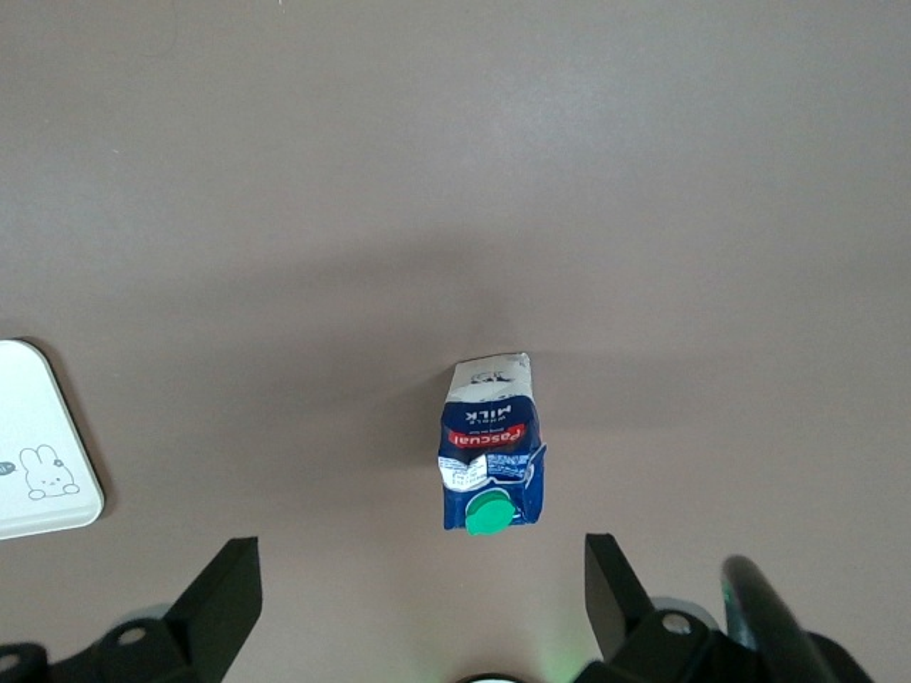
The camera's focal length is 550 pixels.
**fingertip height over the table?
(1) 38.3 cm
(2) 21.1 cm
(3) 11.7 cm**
1

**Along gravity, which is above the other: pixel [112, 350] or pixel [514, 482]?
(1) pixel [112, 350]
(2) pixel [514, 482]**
2

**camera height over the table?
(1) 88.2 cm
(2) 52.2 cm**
2

